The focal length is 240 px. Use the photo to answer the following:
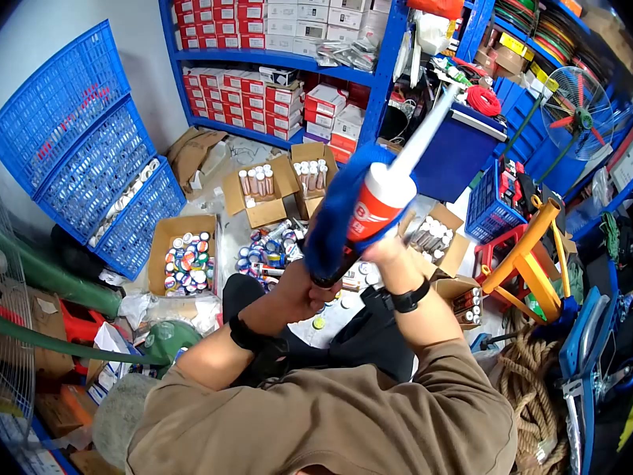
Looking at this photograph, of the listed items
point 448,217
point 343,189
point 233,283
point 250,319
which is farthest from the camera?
point 448,217

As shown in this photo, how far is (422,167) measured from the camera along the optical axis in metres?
1.366

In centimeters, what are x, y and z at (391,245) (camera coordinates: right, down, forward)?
(8.6, 0.9, 27.1)

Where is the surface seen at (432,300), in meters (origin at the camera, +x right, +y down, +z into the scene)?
(0.189, 0.103, 0.357)

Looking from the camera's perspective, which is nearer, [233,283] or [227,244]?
[233,283]

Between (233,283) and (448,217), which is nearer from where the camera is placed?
(233,283)

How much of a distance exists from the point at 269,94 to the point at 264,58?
0.252 m

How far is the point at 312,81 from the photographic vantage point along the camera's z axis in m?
1.527

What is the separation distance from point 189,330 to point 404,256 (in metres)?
1.202

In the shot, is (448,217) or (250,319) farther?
(448,217)

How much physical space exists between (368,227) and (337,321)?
43.39 inches

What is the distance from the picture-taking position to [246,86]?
131.4 centimetres

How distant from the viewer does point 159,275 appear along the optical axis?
3.737 ft

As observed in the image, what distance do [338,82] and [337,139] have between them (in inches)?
16.58

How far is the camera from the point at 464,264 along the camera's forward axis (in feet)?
5.084

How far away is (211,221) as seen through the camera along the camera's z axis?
1.367 meters

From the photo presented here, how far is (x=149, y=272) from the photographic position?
1066 millimetres

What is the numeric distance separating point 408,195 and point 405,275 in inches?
6.48

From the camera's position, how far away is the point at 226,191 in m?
1.394

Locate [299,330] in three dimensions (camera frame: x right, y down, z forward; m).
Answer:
(-0.085, 0.482, 1.196)

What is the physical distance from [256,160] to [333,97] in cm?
80.8

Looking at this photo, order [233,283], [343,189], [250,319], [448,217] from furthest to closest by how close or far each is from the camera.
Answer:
[448,217], [233,283], [250,319], [343,189]

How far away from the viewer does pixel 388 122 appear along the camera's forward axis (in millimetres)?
2003
